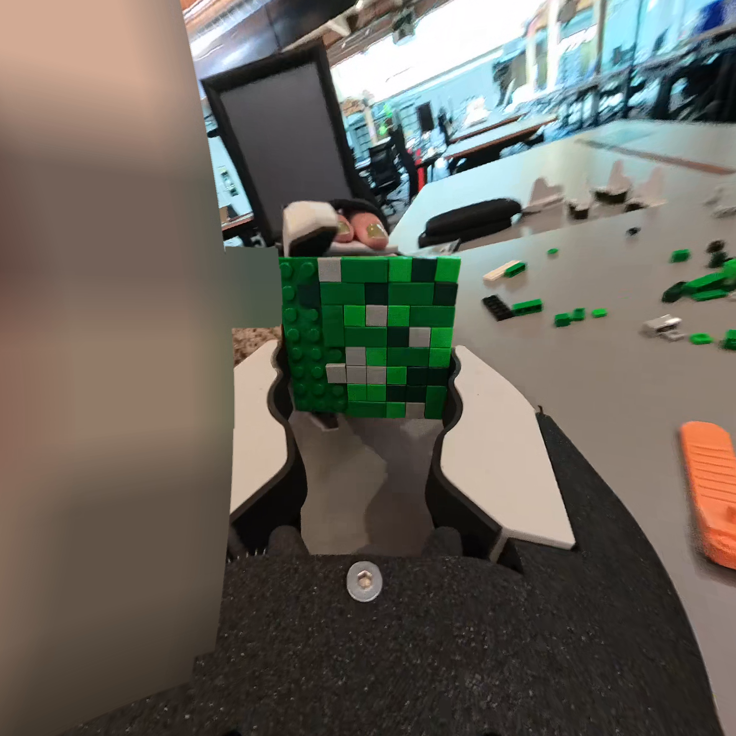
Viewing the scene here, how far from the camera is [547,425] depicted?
0.279 feet

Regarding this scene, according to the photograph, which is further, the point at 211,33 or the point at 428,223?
the point at 211,33

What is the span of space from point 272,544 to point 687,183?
748 mm

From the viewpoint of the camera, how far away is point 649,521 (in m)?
0.134

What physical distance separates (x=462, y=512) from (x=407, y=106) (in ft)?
21.235

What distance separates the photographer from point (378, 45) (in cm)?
491.3

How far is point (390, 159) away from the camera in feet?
12.368

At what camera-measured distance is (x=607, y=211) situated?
497 mm

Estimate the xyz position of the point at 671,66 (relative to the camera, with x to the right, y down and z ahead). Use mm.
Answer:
(2671, -2655, 2715)

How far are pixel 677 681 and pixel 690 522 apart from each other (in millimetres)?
128

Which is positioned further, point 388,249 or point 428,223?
point 428,223

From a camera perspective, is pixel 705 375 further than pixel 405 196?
No

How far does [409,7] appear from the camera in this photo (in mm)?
4721

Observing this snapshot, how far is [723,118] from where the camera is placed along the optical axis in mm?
2599

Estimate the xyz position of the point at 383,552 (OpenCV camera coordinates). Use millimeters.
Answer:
(8, 94, 158)

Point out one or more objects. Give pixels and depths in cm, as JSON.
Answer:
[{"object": "black case", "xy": [470, 219], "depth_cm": 58.5}, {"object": "square green lego panel", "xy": [382, 330], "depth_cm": 11.4}, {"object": "grey table", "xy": [597, 398], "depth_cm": 19.1}, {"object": "orange brick separator", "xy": [713, 490], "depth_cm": 13.1}]

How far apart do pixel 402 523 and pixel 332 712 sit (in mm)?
138

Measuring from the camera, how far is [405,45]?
4865mm
